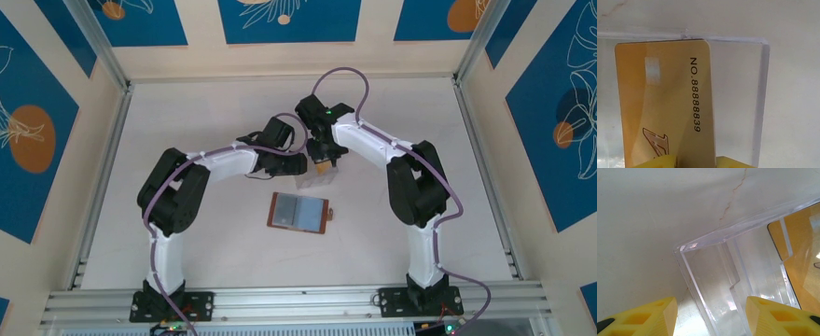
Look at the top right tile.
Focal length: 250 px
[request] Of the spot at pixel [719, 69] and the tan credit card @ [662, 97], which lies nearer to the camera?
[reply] The tan credit card @ [662, 97] is closer.
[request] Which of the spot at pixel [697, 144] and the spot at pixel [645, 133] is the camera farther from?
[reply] The spot at pixel [645, 133] lies farther out.
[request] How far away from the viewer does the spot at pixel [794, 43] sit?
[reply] Roughly 6.2 in.
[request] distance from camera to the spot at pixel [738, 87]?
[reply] 6.2 in from the camera.
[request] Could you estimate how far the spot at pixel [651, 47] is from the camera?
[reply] Somewhere near 3.7 in.
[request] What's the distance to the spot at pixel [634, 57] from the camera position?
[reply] 4.0 in, roughly.
